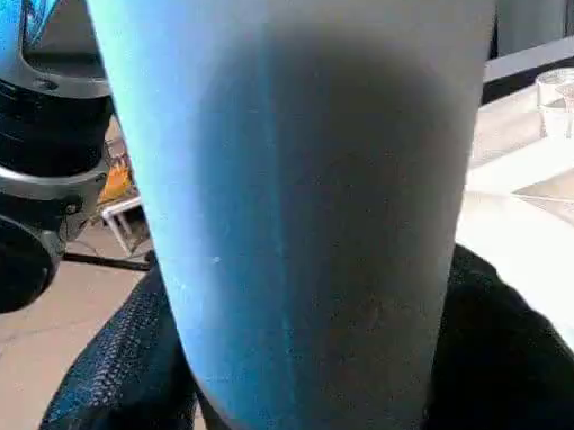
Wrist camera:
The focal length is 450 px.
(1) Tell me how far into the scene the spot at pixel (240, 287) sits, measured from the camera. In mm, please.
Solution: 56 mm.
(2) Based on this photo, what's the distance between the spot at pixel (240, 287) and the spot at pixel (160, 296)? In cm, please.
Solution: 2.6 cm.
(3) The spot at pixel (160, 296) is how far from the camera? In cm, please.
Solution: 7.7 cm.
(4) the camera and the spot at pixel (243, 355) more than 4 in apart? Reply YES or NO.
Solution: NO.
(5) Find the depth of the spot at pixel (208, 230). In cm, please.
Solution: 5.4 cm.
